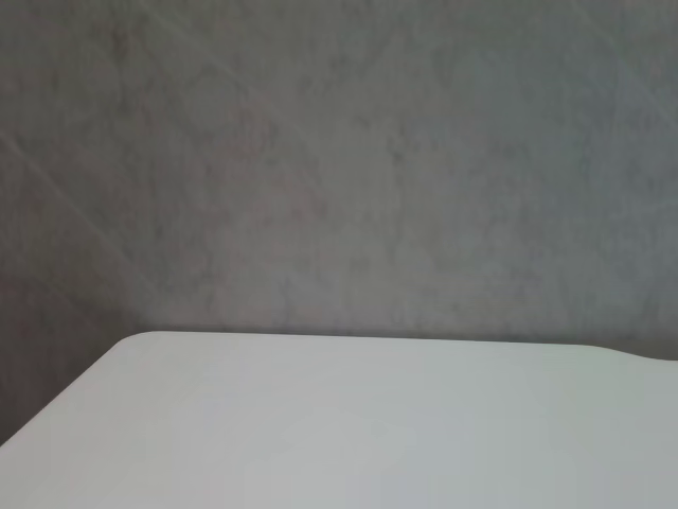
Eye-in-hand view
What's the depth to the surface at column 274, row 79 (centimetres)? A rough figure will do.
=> 48
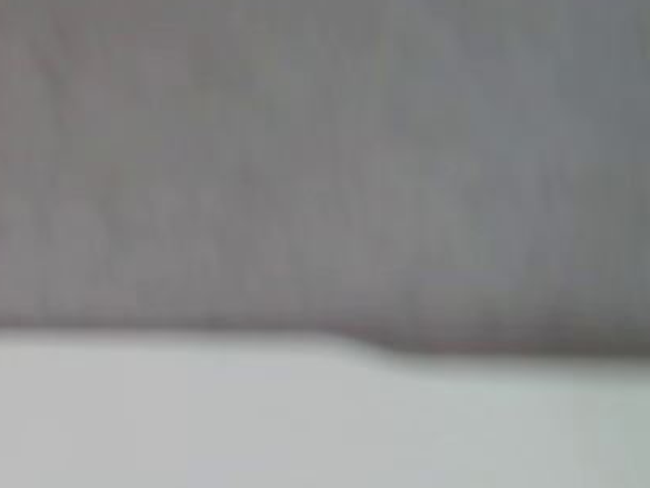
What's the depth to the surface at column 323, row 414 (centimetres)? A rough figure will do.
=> 48
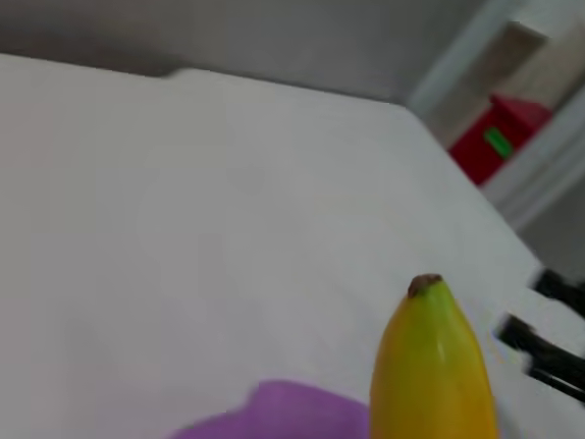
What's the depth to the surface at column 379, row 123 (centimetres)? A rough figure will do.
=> 74
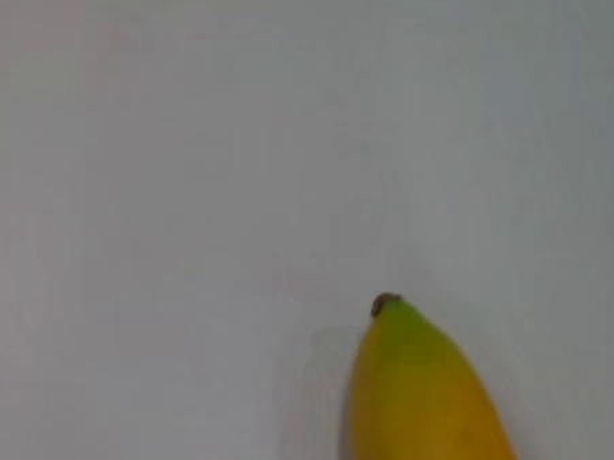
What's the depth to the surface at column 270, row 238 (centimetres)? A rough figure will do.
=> 24
